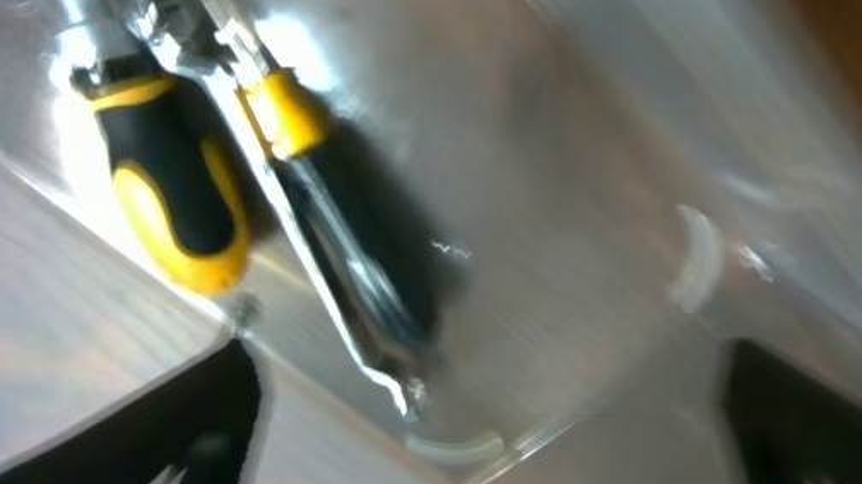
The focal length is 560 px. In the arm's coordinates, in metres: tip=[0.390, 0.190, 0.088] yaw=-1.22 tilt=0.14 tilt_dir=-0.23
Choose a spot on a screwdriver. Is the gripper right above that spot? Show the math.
Screwdriver: at (175, 185)
Spot straight below the gripper: (466, 189)
Error right in the image ~ -0.084 m
Error up in the image ~ 0.012 m
Image right, in the arm's axes = (cos(yaw), sin(yaw)) = (cos(-1.22), sin(-1.22)) = (0.344, -0.939)
Image up, in the arm's axes = (-sin(yaw), cos(yaw)) = (0.939, 0.344)
Move = error right * image right + error up * image up = -0.084 * (0.344, -0.939) + 0.012 * (0.939, 0.344) = (-0.018, 0.083) m
New position = tip + move = (0.390, 0.190) + (-0.018, 0.083) = (0.372, 0.273) m
Length of the move = sqrt((-0.018)**2 + 0.083**2) = 0.085 m
Lined up (within 0.02 m)? 0.085 >= 0.02, so no
